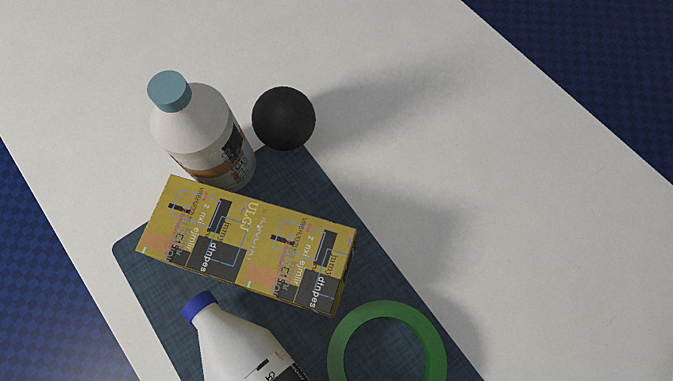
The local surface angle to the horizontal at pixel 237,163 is 90°.
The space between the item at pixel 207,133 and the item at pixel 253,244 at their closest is 9mm.
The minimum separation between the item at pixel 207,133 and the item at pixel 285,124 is 10mm.
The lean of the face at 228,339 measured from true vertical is 59°.
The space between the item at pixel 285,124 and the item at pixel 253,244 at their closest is 66mm.
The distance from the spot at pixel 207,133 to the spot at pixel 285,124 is 87mm.
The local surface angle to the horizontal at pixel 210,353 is 35°.
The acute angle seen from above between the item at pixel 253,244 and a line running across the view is 18°.
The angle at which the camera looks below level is 71°.
